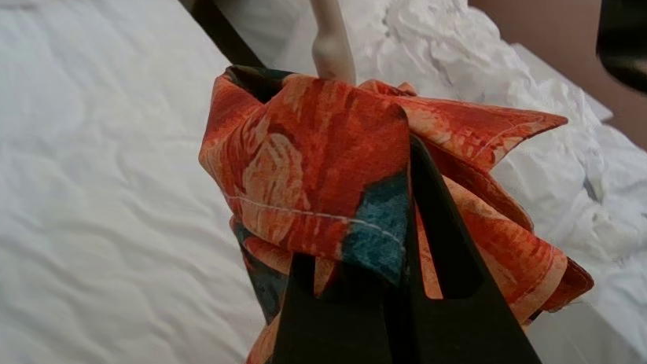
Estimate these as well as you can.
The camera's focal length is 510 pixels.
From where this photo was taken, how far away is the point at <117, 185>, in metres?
0.589 m.
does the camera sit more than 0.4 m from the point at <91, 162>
Yes.
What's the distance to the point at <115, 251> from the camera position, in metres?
0.518 m.
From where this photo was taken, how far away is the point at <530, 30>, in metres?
2.489 m.
